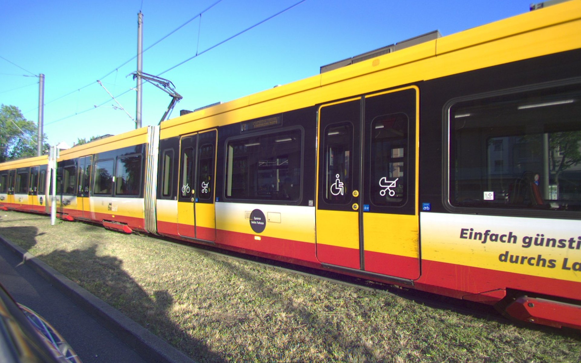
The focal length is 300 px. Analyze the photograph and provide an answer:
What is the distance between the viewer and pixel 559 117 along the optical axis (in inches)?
183

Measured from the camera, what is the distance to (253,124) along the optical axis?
5.68m

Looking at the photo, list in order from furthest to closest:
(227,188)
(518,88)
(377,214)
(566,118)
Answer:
(227,188), (566,118), (377,214), (518,88)

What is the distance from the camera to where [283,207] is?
499 cm

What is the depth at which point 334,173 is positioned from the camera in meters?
4.45

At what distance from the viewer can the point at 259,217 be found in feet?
17.6

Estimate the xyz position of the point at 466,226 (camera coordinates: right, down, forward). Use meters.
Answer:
(1.91, 0.47, 3.19)

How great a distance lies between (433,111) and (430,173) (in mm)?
703

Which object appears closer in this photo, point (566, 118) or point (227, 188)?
point (566, 118)

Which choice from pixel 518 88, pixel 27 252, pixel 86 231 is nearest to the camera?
pixel 518 88

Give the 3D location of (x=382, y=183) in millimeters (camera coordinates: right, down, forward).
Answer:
(1208, 34, 3789)

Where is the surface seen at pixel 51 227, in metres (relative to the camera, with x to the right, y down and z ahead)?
(-9.09, 1.75, 11.72)

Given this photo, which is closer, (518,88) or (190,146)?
(518,88)

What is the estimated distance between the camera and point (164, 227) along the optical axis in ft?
25.0

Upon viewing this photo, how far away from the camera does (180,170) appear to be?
7429 millimetres

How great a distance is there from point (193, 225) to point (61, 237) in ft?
15.9

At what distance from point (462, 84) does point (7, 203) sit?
83.3ft

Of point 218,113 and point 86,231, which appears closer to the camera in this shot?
point 218,113

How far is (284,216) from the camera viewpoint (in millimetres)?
4974

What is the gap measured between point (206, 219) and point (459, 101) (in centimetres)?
503

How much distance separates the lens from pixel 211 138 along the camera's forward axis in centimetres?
631

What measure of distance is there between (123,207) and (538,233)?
9849 millimetres

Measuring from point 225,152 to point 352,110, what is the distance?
2.96 meters
